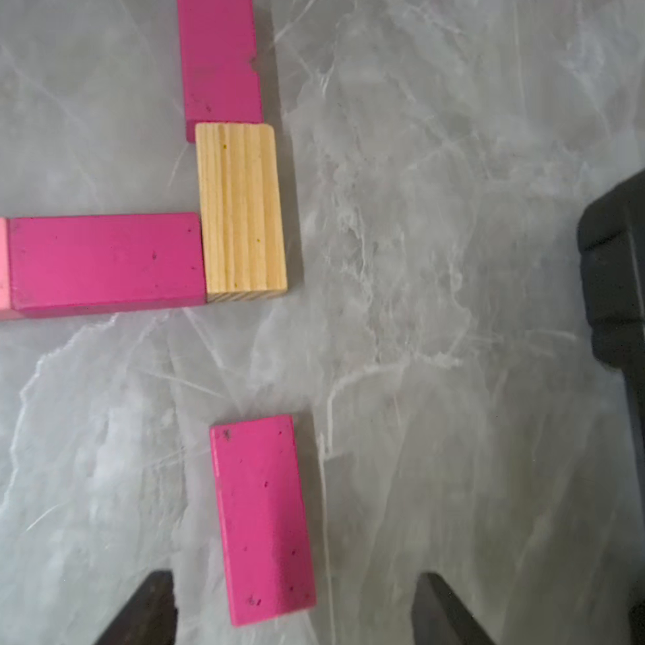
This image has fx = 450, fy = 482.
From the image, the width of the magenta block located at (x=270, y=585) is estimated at three centimetres.
